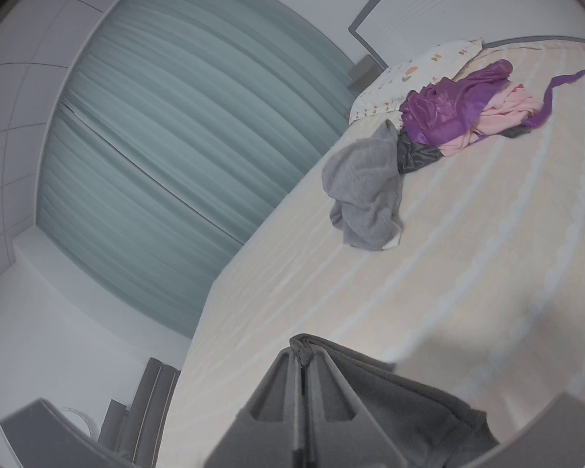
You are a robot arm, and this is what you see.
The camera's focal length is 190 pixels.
<question>How far is the spot at (358, 296) from the spot at (140, 267) (millimetres)? A rough figure will do. Digits only.</question>
<answer>2159</answer>
<question>Between the spot at (358, 296) and the spot at (188, 386), what's closest to the camera?</question>
<answer>spot at (358, 296)</answer>
<question>Which one is less deep in the scene, the spot at (154, 136) or the spot at (262, 297)?</question>
<answer>spot at (262, 297)</answer>
<question>Looking at this photo, would you say the spot at (190, 299) is nearer to the camera than the spot at (332, 296)? True or false?</question>
<answer>False.</answer>
<question>Looking at this photo, what's the depth of the spot at (140, 267) (millimetres)? A rough figure will do. Digits only.</question>
<answer>1615</answer>
<question>How far off is the spot at (262, 297) from the spot at (154, 136) (millimetres)? A rough figure will do. Digits only.</question>
<answer>1522</answer>
